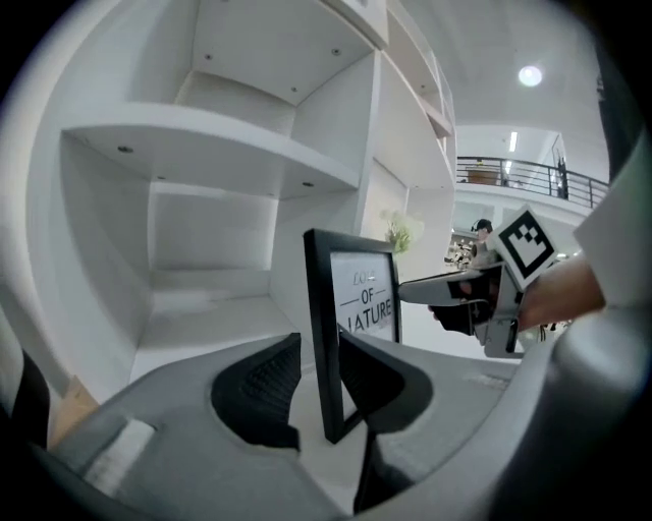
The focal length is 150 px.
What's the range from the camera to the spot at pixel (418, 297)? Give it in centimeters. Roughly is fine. About 16 cm.
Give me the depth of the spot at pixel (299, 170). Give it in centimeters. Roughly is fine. About 13 cm.
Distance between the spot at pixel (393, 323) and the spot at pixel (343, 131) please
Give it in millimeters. About 261 mm.
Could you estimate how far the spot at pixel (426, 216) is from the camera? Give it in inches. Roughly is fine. About 27 in.
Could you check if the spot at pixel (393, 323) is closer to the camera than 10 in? Yes.
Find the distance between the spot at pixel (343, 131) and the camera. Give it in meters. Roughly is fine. About 0.17 m.
